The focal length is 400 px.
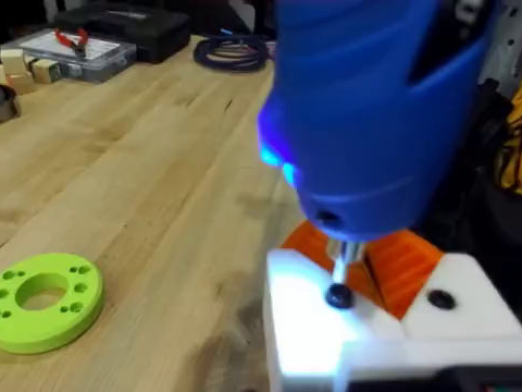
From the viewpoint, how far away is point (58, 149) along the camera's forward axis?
19.92 inches

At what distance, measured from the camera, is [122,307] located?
328 millimetres

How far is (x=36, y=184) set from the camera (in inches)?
17.52

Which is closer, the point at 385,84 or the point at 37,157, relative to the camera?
the point at 385,84

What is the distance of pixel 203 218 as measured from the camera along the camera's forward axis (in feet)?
1.404

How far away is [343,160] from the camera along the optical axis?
4.16 inches

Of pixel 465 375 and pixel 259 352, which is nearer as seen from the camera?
pixel 465 375

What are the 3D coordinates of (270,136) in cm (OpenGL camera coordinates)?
(0.3, 1.8, -11.6)

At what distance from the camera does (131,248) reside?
38.2cm

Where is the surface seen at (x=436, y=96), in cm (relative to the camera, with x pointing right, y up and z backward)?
(4.2, 2.4, -9.5)

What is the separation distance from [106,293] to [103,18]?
647mm

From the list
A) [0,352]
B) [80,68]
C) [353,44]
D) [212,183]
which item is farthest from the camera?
[80,68]

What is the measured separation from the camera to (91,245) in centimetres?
37.9

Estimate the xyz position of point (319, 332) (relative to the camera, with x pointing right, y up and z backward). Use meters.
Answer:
(0.018, -0.041, -0.120)

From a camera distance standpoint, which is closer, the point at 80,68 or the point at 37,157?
the point at 37,157

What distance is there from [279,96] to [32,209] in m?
0.393

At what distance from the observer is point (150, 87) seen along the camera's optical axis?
2.250 ft

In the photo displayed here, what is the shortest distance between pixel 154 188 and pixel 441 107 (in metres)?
0.401

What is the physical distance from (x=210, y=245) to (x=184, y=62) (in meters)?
0.524

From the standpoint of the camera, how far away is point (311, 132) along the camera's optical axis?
0.338 feet

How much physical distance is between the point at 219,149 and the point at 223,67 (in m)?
0.298

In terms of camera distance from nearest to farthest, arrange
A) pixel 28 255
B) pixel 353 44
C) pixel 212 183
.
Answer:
pixel 353 44 < pixel 28 255 < pixel 212 183

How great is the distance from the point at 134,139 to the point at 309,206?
464 mm
